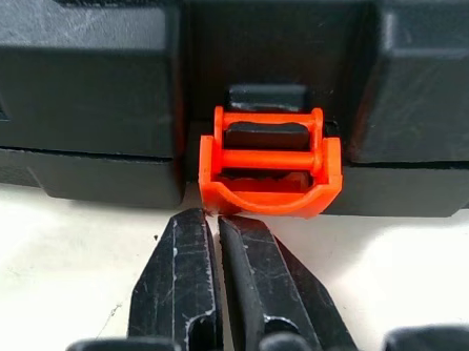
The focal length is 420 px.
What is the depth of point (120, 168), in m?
0.098
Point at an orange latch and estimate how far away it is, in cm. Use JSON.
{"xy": [306, 184], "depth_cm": 8.7}
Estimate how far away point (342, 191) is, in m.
0.102
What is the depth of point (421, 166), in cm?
9.1
